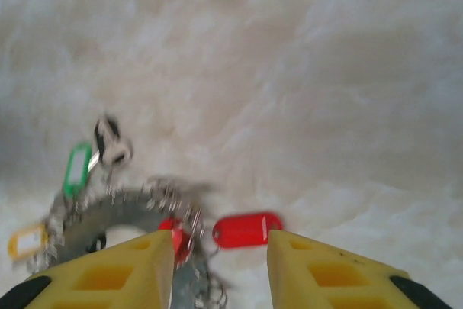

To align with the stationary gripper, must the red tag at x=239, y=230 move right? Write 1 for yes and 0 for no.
0

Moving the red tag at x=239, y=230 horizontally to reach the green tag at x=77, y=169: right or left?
left

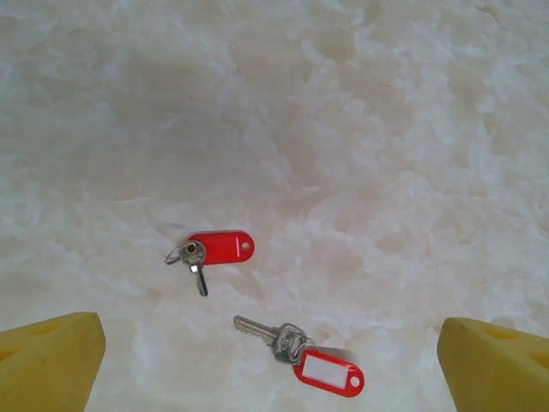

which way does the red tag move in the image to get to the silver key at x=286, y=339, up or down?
down

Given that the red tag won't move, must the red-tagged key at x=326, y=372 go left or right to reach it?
left

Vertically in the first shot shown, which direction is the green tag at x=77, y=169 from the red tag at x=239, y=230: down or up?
up

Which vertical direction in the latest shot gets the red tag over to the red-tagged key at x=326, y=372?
down

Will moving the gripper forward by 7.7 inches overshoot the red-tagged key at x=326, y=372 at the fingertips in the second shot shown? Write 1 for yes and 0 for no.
1

